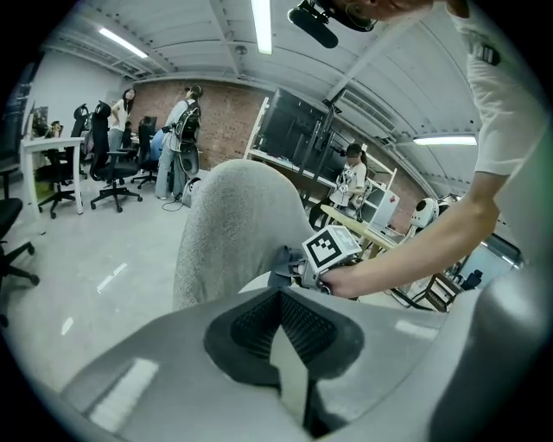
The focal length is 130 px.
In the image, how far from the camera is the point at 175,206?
144.9cm

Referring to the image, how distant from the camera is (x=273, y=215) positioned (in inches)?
11.33

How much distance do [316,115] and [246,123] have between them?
179.2cm

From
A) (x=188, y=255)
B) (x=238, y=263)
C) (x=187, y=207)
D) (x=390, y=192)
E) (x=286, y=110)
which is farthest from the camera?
(x=390, y=192)

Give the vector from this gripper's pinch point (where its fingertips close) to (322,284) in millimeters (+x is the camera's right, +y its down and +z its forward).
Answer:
(80, 70, 124)

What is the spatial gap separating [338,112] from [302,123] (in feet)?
1.631

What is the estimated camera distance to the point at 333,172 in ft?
5.094

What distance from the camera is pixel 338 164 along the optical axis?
151.0cm

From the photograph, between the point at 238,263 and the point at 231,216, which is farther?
the point at 238,263

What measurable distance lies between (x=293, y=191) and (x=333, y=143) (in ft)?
4.749

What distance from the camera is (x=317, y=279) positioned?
0.736 feet

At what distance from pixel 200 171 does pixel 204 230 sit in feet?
10.492

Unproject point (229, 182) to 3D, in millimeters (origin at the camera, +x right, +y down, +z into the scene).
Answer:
(-66, -53, 167)

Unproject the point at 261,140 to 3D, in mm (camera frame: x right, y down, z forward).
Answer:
(-165, -811, 1164)

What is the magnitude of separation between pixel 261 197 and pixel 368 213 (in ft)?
10.262

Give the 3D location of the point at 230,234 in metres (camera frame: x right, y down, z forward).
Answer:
(-0.073, 0.019, 0.192)

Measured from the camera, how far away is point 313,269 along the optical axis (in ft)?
0.756

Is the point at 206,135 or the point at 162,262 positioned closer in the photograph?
the point at 162,262

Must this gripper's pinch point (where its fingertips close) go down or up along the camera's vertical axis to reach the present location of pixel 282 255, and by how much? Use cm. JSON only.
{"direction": "down", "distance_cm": 3.7}

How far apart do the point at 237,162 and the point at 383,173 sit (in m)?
3.606

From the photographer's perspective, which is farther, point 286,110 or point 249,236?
point 286,110

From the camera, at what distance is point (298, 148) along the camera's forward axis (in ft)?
4.195

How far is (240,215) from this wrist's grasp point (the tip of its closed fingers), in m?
0.135

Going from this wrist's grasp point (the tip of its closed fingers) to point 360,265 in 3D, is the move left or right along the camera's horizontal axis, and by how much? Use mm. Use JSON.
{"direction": "right", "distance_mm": 138}

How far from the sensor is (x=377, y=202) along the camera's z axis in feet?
7.862

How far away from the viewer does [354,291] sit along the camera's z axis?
0.200 metres

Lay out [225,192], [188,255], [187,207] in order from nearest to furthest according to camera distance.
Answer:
[188,255] → [225,192] → [187,207]
